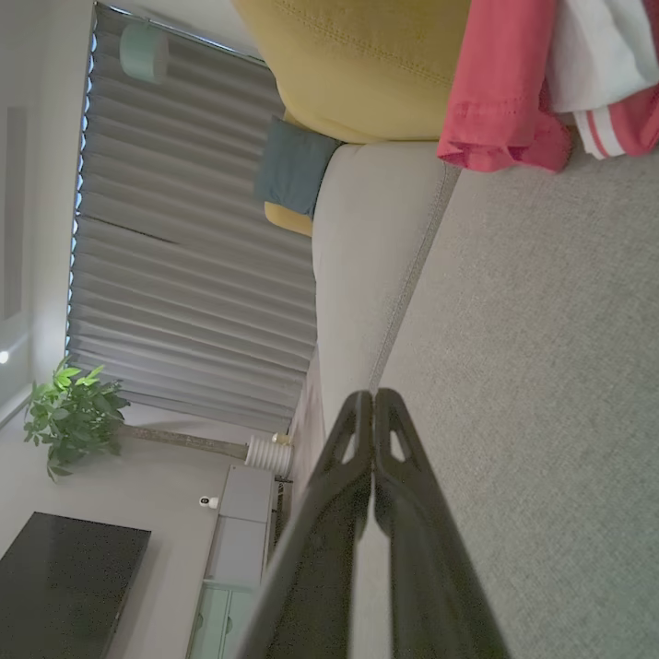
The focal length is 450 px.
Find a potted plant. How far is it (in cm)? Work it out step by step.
Location: (74, 416)
Opposite edges: (50, 381), (101, 454)
Size in pixels = sqrt((101 - 50)^2 + (454 - 381)^2) = 89 px
Physical size: about 64.2 cm
Depth = focal length * physical size / size in pixels = 450 * 64.2 / 89 = 324.6 cm
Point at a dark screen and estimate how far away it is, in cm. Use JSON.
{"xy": [46, 590], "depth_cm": 238.9}
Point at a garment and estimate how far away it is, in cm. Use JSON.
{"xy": [516, 83], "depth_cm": 17.5}
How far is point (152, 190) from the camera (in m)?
3.436
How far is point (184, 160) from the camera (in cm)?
336.9
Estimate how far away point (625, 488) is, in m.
0.155
